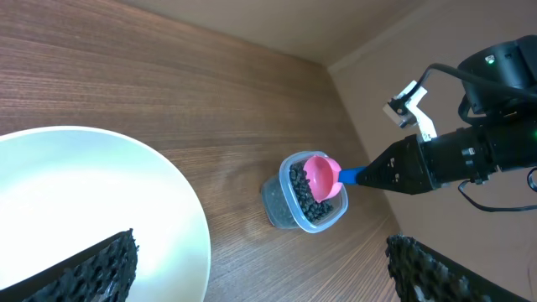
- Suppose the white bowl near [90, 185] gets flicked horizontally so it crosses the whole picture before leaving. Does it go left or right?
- right
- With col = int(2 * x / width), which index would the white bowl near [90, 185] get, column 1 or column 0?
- column 0
